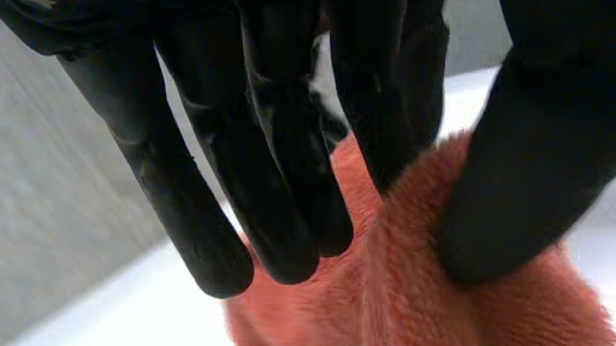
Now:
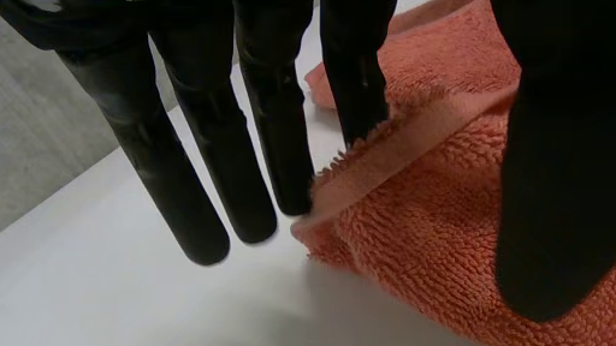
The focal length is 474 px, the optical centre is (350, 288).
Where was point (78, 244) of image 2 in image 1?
[135, 317]
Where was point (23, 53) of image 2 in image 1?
[123, 173]
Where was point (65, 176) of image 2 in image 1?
[140, 255]
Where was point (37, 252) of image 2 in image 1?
[110, 318]
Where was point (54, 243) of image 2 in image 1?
[122, 312]
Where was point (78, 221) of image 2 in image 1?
[140, 298]
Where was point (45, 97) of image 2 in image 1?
[133, 202]
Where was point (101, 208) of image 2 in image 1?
[155, 290]
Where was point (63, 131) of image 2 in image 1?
[142, 224]
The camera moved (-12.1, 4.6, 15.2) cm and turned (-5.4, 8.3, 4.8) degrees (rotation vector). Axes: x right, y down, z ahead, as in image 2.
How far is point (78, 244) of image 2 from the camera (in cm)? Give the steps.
In image 1: (135, 317)
Lens distortion: small
Without the rotation = (135, 317) rotated by (5.4, -8.3, -4.8) degrees = (48, 295)
Disparity in y = 295 − 244 = 51 px
Pixels from centre = 295 − 288 = 7 px
Depth = (focal length × move down − pixels from centre × move ahead) / disparity = (474 × 4.6 − 7 × 15.2) / 51 = (2180.4 − 106.4) / 51 = 2074 / 51 = 40.7 cm
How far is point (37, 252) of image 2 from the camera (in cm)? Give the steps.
In image 1: (110, 318)
Lens distortion: small
Without the rotation = (110, 318) rotated by (5.4, -8.3, -4.8) degrees = (19, 299)
Disparity in y = 299 − 252 = 47 px
Pixels from centre = 299 − 288 = 11 px
Depth = (focal length × move down − pixels from centre × move ahead) / disparity = (474 × 4.6 − 11 × 15.2) / 47 = (2180.4 − 167.2) / 47 = 2013.2 / 47 = 42.8 cm
